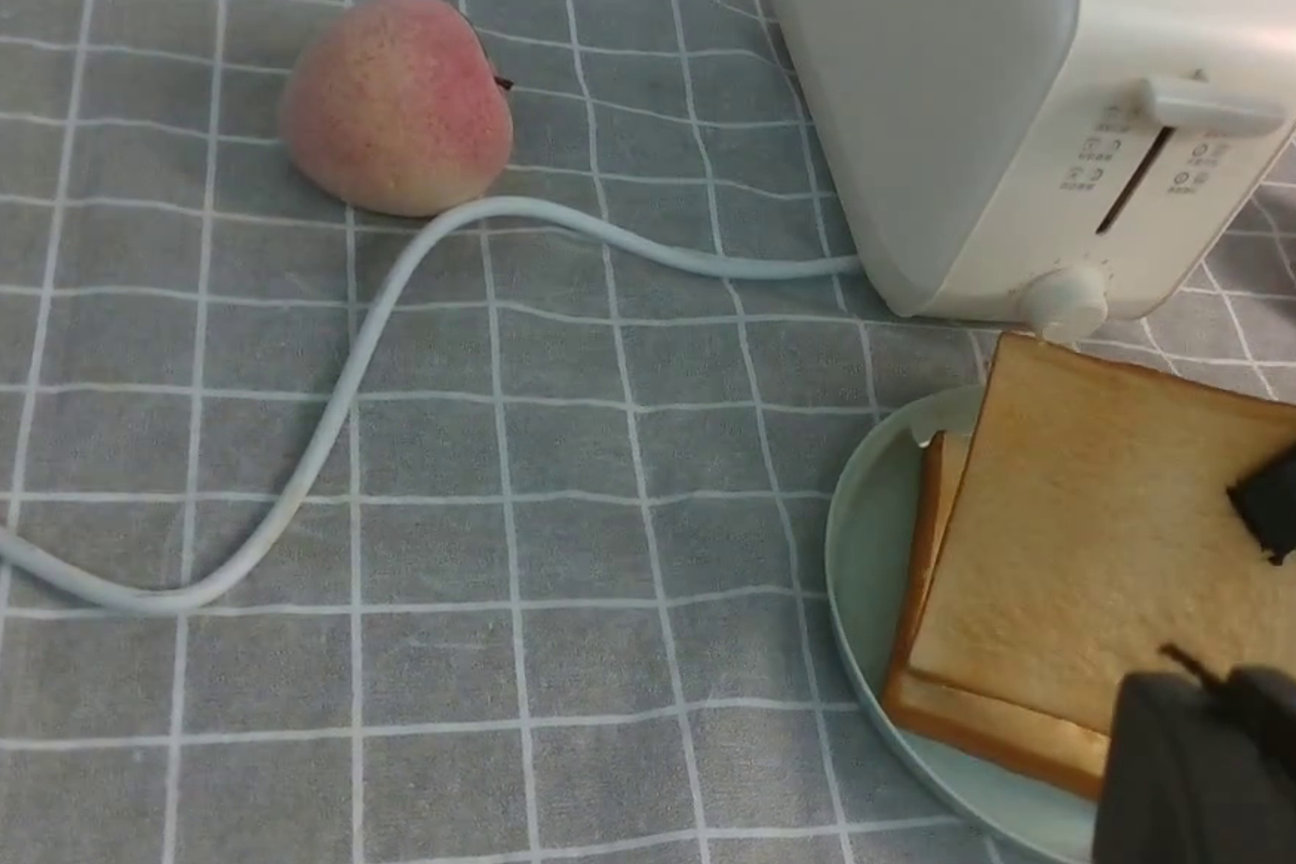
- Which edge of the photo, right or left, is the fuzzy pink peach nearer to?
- left
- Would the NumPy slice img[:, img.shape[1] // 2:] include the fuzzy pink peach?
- no
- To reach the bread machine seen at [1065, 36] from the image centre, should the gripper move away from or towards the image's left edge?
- away from
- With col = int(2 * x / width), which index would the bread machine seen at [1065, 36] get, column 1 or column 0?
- column 1
